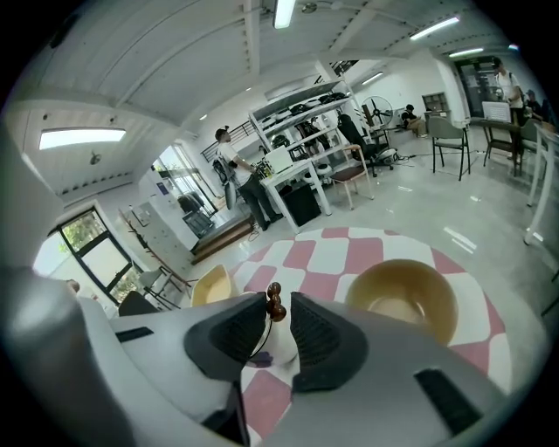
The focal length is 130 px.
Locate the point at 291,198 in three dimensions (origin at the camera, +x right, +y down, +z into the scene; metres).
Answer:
(0.130, -0.298, 1.538)

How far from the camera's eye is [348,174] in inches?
54.17

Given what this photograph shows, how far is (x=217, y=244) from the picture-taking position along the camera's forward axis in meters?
2.669

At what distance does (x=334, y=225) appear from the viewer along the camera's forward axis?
144.5cm

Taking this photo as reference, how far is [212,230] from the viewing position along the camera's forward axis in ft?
11.692

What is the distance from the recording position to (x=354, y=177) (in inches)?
49.40

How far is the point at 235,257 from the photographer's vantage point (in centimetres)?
199.5

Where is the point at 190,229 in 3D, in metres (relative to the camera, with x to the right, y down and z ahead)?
(-2.450, 0.153, 3.184)

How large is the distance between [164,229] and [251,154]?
633.6cm

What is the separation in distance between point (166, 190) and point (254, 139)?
5581 mm

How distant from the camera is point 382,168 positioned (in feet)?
6.218

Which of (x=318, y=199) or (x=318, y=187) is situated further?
(x=318, y=199)

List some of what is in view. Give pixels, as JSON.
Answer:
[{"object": "cup", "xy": [280, 351]}]

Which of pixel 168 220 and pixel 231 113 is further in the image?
pixel 231 113

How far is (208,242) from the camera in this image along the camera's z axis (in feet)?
9.296

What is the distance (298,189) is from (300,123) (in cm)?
185.4

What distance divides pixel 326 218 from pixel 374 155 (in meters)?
1.572

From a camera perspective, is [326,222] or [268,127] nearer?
[326,222]
